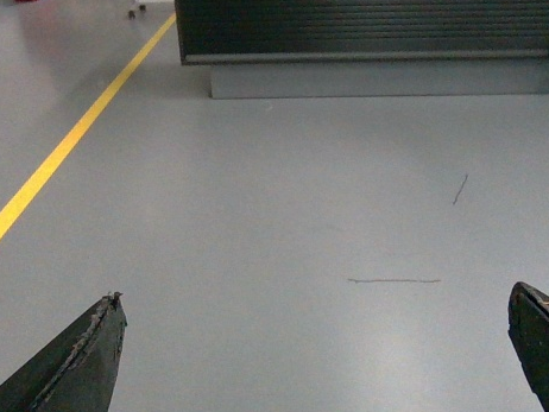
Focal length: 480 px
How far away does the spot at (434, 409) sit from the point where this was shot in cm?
about 73.6 centimetres

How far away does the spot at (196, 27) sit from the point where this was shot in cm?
about 166.4 centimetres

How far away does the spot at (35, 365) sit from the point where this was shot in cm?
about 8.0 centimetres

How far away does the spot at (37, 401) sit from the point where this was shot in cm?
about 7.1 centimetres

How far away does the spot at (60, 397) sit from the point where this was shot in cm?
about 7.6 centimetres

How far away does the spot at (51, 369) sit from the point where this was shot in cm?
about 7.7 centimetres

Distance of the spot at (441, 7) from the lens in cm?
about 163.0 centimetres

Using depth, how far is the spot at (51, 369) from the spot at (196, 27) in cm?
about 173.5 centimetres

